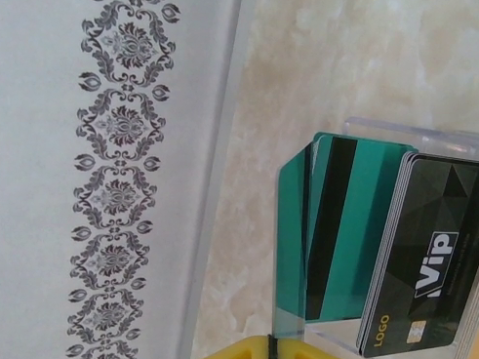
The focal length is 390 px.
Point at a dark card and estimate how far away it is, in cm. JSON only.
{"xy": [452, 195], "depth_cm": 15.1}
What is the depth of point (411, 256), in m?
0.154
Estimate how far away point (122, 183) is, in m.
0.320
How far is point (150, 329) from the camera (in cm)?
40.2
